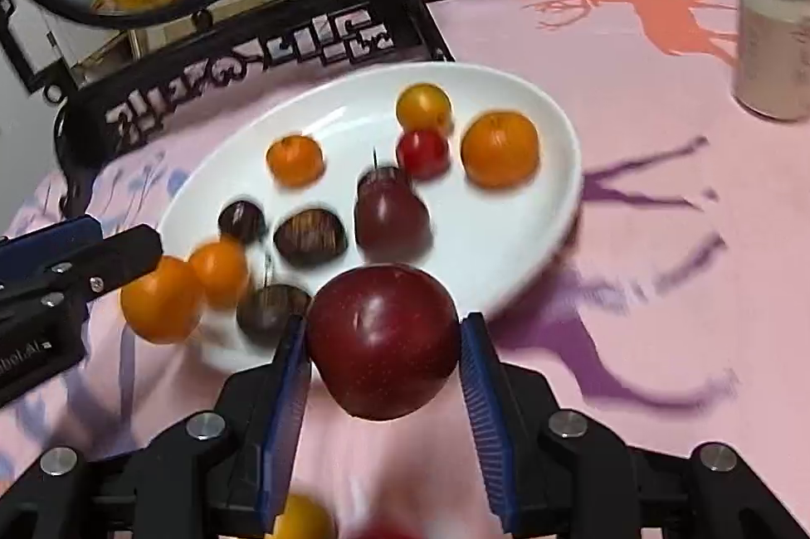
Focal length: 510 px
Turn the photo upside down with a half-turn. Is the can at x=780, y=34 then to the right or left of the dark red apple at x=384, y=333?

left

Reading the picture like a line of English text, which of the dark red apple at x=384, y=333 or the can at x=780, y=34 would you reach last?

the can

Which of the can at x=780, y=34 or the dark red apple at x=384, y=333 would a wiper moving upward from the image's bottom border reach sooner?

the dark red apple

